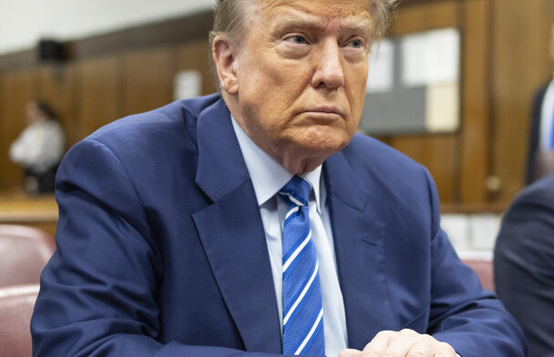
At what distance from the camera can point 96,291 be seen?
1.29 metres

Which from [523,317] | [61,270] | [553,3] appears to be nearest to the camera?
[61,270]

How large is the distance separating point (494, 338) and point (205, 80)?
843 centimetres

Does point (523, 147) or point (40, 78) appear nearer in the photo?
point (523, 147)

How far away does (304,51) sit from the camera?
1.46m

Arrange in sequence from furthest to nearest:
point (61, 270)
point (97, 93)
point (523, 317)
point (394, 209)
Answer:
point (97, 93)
point (523, 317)
point (394, 209)
point (61, 270)

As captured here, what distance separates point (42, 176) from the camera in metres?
11.3

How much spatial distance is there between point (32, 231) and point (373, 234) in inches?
73.6

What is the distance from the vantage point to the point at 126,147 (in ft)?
4.77

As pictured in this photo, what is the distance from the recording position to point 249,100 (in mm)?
1498

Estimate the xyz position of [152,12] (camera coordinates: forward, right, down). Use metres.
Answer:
(10.50, -1.44, -1.92)

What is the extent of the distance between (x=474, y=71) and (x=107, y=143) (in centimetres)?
594

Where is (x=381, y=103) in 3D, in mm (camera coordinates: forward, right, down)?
(7751, 897, -646)

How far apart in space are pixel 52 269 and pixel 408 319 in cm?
62

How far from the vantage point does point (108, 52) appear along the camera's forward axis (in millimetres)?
11179

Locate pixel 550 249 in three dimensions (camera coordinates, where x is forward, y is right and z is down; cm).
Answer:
(219, 67, 17)

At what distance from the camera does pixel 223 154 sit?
1517mm

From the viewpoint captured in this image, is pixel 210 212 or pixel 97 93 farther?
pixel 97 93

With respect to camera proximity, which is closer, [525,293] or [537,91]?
[525,293]

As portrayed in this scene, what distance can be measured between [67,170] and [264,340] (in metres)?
0.40

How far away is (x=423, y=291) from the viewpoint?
1607mm

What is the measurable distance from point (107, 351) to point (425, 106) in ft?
21.0

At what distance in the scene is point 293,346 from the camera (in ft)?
4.66
